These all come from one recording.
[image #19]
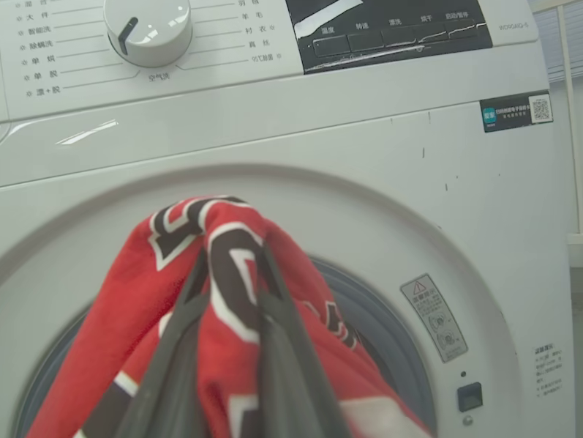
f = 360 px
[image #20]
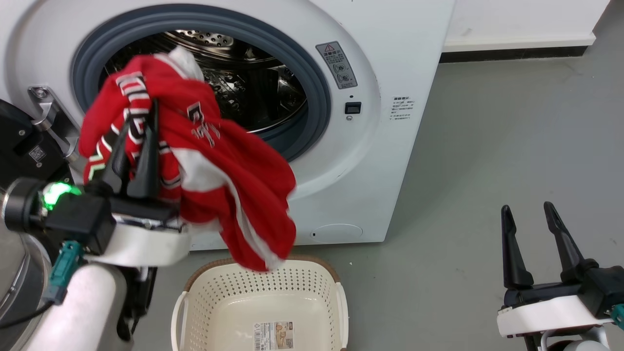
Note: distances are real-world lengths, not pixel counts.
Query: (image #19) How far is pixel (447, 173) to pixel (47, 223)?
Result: 11.4 in
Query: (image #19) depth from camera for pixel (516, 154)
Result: 12.2 in
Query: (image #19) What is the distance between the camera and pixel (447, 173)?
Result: 11.6 in
